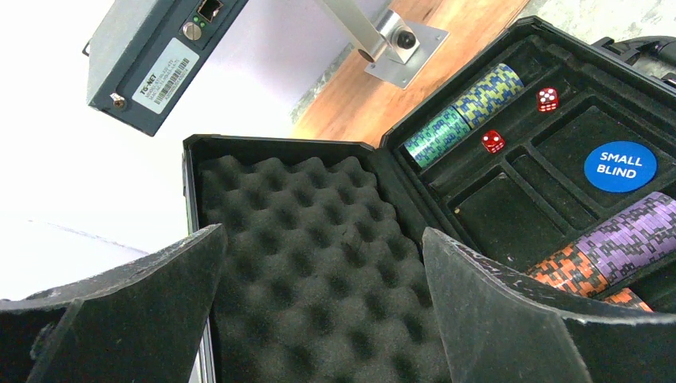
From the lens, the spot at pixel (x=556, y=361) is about 5.9 cm away.
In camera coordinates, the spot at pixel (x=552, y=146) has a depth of 33.9 cm.
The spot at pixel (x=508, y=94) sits 36.0 cm from the camera.
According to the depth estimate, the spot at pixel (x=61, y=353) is 6.2 cm from the camera.
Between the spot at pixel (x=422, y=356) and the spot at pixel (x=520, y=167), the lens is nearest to the spot at pixel (x=422, y=356).
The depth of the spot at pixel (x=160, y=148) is 58.5 cm.
